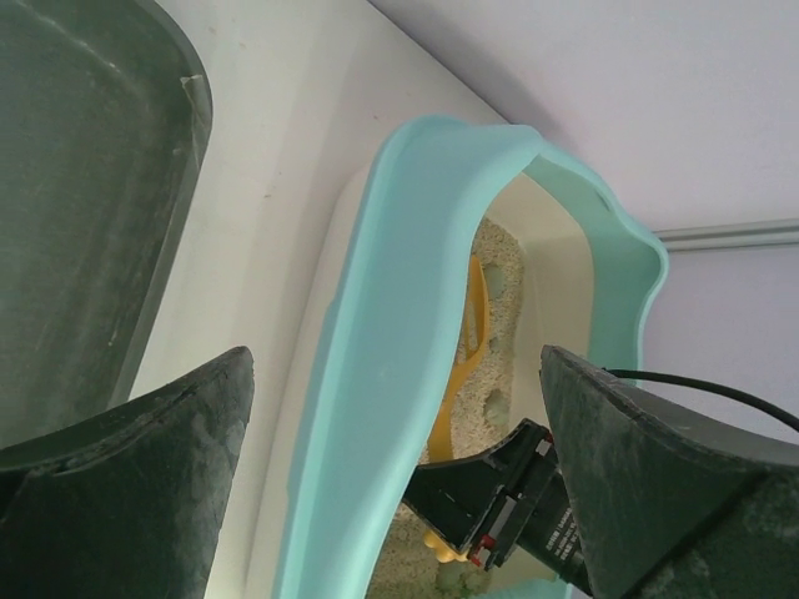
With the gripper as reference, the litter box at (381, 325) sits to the left.
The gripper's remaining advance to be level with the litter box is 3.9 inches.
